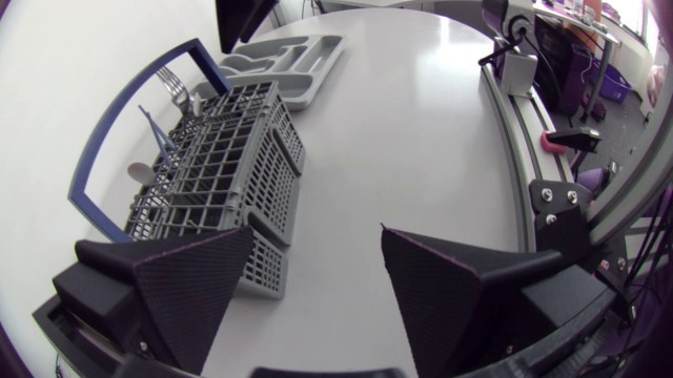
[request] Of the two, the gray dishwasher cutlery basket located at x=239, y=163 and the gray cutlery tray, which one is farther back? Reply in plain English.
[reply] The more distant is the gray cutlery tray.
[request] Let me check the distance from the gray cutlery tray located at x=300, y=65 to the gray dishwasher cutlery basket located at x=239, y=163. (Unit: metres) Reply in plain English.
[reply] roughly 0.349 meters
